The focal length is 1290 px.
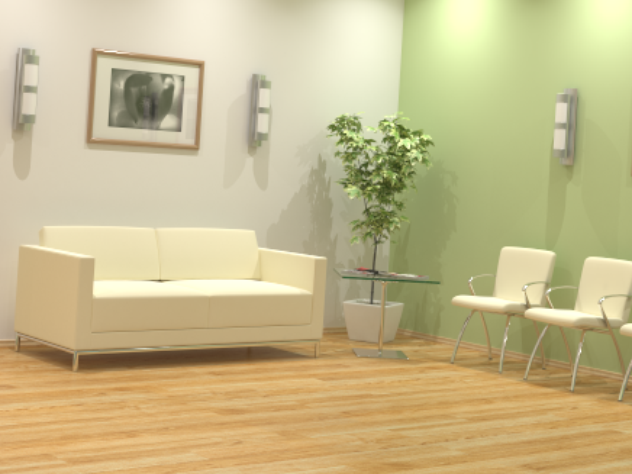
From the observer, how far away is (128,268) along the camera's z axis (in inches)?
363

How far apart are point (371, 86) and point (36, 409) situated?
5057 millimetres

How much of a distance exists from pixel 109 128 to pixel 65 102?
16.2 inches

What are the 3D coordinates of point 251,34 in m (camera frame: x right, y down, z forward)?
(-0.52, -1.63, 10.24)

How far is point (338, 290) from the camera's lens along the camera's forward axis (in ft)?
36.3

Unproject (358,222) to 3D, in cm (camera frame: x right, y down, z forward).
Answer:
(35, -12, 1076)

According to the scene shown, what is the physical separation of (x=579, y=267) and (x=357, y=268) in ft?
5.50

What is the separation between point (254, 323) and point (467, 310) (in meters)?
2.24

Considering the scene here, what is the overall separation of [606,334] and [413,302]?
2409mm

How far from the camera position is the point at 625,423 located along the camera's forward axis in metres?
7.82

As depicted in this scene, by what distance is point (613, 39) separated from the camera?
9.53 metres

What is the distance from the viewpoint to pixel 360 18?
1095 cm

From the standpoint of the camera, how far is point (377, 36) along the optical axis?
11094 millimetres

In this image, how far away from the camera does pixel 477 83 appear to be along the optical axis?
10.6m

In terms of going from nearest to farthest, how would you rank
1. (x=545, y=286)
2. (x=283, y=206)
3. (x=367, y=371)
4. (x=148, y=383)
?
(x=148, y=383) → (x=367, y=371) → (x=545, y=286) → (x=283, y=206)

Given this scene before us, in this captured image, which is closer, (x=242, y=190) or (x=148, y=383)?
(x=148, y=383)

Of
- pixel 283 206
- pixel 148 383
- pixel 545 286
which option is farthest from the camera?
pixel 283 206

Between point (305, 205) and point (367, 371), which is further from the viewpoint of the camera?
point (305, 205)

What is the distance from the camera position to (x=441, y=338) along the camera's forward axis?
10879 millimetres

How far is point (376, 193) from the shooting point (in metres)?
10.6

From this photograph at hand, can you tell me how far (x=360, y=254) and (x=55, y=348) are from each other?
3450 mm

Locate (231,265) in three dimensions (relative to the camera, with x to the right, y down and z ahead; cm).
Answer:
(-65, 22, 979)

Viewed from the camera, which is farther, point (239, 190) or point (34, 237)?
point (239, 190)
